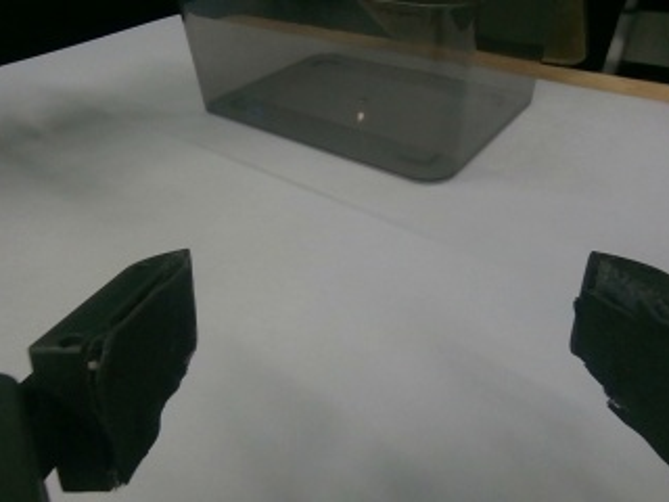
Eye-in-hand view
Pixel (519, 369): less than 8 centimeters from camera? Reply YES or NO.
NO.
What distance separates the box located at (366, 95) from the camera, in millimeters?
Approximately 264 millimeters.
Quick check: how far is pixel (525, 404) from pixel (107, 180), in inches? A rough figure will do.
11 inches or so.
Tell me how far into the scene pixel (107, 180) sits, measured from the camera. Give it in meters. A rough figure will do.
About 0.30 meters.
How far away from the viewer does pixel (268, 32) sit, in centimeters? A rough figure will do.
Estimated at 28 centimeters.
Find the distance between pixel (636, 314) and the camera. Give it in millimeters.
Looks like 75 millimeters.
